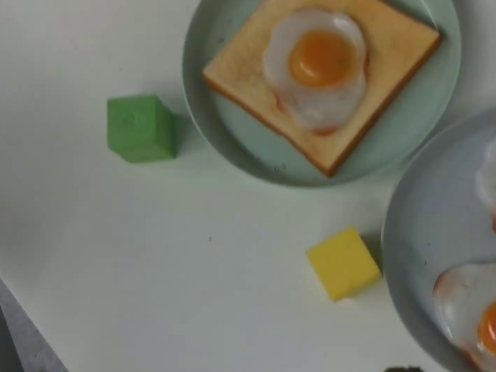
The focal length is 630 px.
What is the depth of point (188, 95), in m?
0.441
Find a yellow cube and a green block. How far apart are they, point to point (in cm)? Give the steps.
Yellow cube: pixel (342, 260), depth ≈ 38.9 cm
Green block: pixel (140, 117), depth ≈ 42.6 cm
Gap in the image plane ≈ 16.5 cm
Depth gap = 42.6 − 38.9 = 3.7 cm
Distance = √(gap in the image plane² + depth gap²) = √(16.5² + 3.7²) = 16.9 cm
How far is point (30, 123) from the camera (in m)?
0.483
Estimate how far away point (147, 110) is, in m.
0.426
